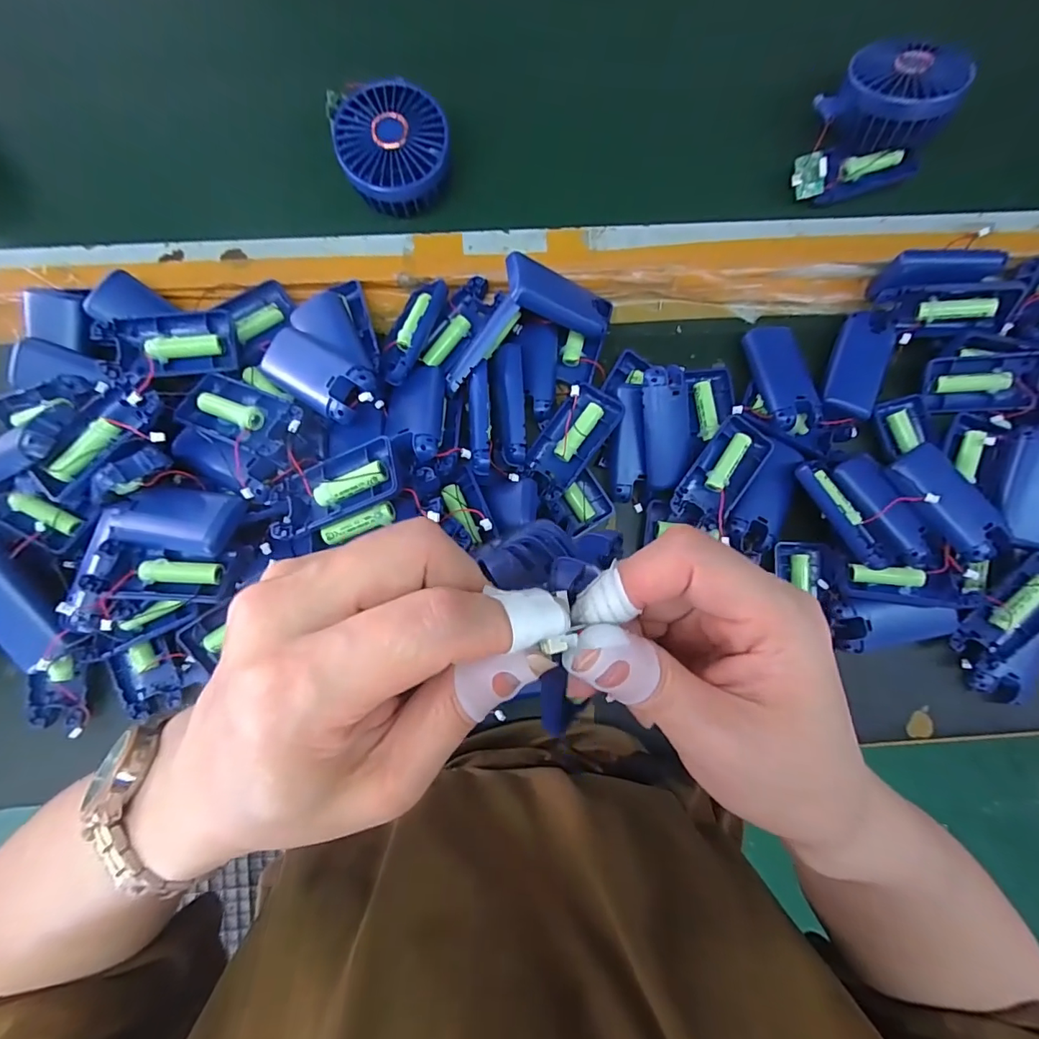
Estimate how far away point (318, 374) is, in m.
0.337
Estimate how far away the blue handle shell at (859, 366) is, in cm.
41.0
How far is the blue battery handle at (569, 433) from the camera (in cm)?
37.9
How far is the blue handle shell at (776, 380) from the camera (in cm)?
40.2
